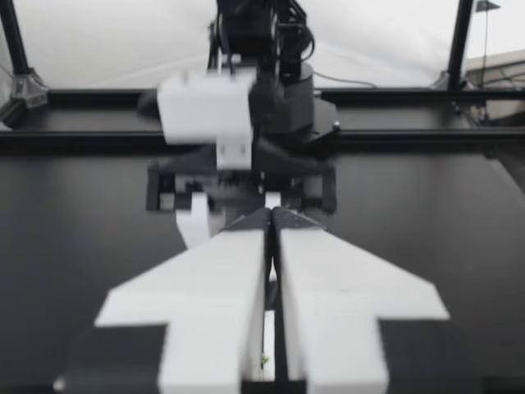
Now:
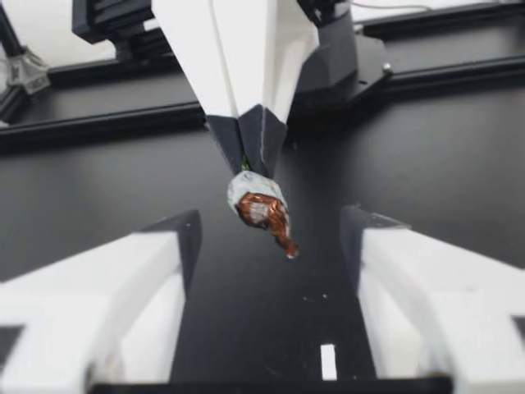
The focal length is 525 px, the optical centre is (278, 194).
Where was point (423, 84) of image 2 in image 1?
[363, 141]
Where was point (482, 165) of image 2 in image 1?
[399, 202]
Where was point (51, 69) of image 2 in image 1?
[51, 90]
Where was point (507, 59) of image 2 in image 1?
[428, 130]
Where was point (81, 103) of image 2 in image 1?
[76, 121]
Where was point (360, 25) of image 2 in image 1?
[319, 91]
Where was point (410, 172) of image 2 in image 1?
[345, 202]
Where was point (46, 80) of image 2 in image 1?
[45, 99]
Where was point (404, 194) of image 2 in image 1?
[338, 216]
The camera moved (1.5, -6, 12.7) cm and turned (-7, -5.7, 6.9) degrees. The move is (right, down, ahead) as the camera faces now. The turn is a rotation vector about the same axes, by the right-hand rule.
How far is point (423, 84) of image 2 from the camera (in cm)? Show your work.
Same point in image 1: (363, 141)
Lens distortion: small
With the camera's turn undone = (363, 141) rotated by (7, 5.7, -6.9) degrees = (409, 60)
Disparity in y = 60 - 84 = -24 px
Pixels from centre = 60 - 194 = -134 px
Depth = (focal length * move down - pixels from centre * move ahead) / disparity = (525 * (-6) - (-134) * 12.7) / (-24) = (-3150 - (-1701.8)) / (-24) = -1448.2 / (-24) = 60.3 cm
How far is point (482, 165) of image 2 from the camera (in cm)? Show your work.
Same point in image 1: (399, 202)
Lens distortion: small
With the camera's turn undone = (399, 202) rotated by (7, 5.7, -6.9) degrees = (453, 119)
Disparity in y = 119 - 165 = -46 px
Pixels from centre = 119 - 194 = -75 px
Depth = (focal length * move down - pixels from centre * move ahead) / disparity = (525 * (-6) - (-75) * 12.7) / (-46) = (-3150 - (-952.5)) / (-46) = -2197.5 / (-46) = 47.8 cm
